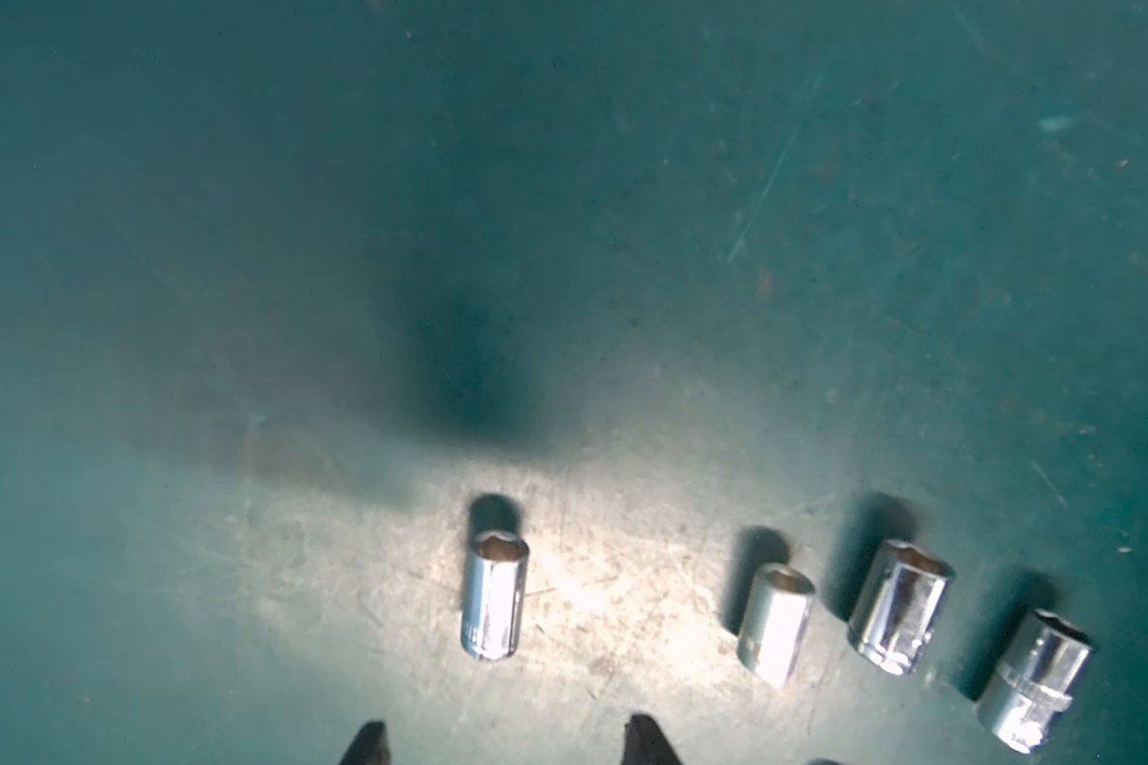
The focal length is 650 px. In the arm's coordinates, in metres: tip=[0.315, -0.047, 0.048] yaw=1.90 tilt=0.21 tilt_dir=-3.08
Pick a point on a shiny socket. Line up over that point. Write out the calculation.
Shiny socket: at (495, 567)
Where the gripper would land: (503, 588)
Error right in the picture ≈ -0.002 m
Error up in the picture ≈ 0.004 m
Picture right, in the arm's axes = (cos(yaw), sin(yaw)) = (cos(1.90), sin(1.90)) = (-0.323, 0.946)
Picture up, in the arm's axes = (-sin(yaw), cos(yaw)) = (-0.946, -0.323)
Move = error right × picture right + error up × picture up = -0.002 × (-0.323, 0.946) + 0.004 × (-0.946, -0.323) = (-0.003, -0.003) m
New position = tip + move = (0.315, -0.047) + (-0.003, -0.003) = (0.312, -0.050) m
Distance to move = √((-0.003)² + (-0.003)²) = 0.004 m
Already lined up (within 0.02 m)? 0.004 < 0.02, so yes
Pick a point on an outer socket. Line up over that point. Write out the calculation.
Outer socket: at (896, 608)
Where the gripper would land: (503, 588)
Error right in the picture ≈ 0.074 m
Error up in the picture ≈ -0.006 m
Picture right, in the arm's axes = (cos(yaw), sin(yaw)) = (cos(1.90), sin(1.90)) = (-0.323, 0.946)
Picture up, in the arm's axes = (-sin(yaw), cos(yaw)) = (-0.946, -0.323)
Move = error right × picture right + error up × picture up = 0.074 × (-0.323, 0.946) + (-0.006) × (-0.946, -0.323) = (-0.018, 0.072) m
New position = tip + move = (0.315, -0.047) + (-0.018, 0.072) = (0.297, 0.025) m
Distance to move = √((-0.018)² + 0.072²) = 0.074 m
Already lined up (within 0.02 m)? 0.074 ≥ 0.02, so no
